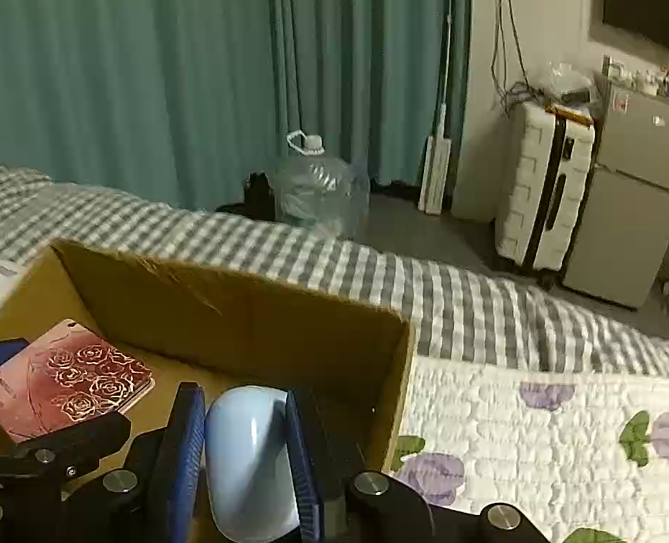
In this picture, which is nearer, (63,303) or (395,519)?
(395,519)

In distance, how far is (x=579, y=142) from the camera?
1.285 meters

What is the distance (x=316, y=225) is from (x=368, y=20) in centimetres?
102.6

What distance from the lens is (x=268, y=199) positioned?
192.7 cm

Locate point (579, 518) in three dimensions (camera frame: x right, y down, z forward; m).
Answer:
(0.164, 0.149, 0.216)

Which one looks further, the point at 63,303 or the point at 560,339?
the point at 560,339

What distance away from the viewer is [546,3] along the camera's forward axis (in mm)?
1408

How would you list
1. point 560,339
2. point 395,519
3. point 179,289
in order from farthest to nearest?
point 560,339, point 179,289, point 395,519

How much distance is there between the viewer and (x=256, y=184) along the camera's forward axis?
1.992 m

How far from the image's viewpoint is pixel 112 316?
27.8cm

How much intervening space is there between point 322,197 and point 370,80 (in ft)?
2.604

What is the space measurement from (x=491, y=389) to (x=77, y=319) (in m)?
0.298

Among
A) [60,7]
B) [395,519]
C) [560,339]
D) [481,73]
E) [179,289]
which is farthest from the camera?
[481,73]

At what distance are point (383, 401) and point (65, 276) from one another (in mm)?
212

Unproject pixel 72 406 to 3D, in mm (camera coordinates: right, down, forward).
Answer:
(-105, 56, 153)

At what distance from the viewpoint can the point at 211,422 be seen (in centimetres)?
11.1

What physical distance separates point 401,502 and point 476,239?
1940mm

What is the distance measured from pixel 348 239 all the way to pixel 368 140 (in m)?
0.642

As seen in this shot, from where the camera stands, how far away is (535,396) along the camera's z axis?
0.966ft

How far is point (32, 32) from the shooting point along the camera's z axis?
0.841m

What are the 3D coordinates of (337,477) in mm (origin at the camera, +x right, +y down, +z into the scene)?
(2, 40, 81)

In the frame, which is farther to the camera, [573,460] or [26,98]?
[26,98]

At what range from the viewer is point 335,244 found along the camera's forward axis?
1.428 feet
